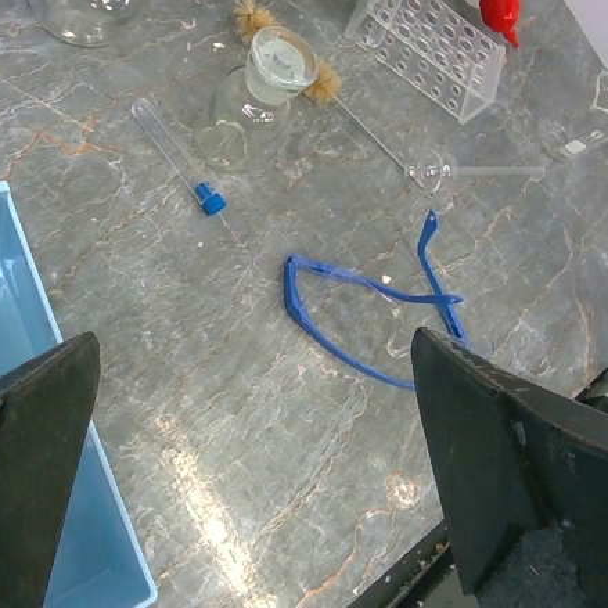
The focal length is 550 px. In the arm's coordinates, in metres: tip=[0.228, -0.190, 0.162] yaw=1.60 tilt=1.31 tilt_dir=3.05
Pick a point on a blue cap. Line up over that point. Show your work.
Blue cap: pixel (212, 200)
Going straight down, the gripper lands at: (135, 421)
Offset right in the image: about 0.032 m
Offset up in the image: about 0.131 m
Image right, in the arm's axes = (cos(yaw), sin(yaw)) = (cos(1.60), sin(1.60)) = (-0.029, 1.000)
Image up, in the arm's axes = (-sin(yaw), cos(yaw)) = (-1.000, -0.029)
Move = offset right * image right + offset up * image up = 0.032 * (-0.029, 1.000) + 0.131 * (-1.000, -0.029) = (-0.132, 0.028) m
Goal = tip + move = (0.228, -0.190) + (-0.132, 0.028) = (0.096, -0.162) m
Length of the move = sqrt((-0.132)^2 + 0.028^2) = 0.135 m
Lined up to begin with (within 0.02 m)? 0.135 >= 0.02, so no
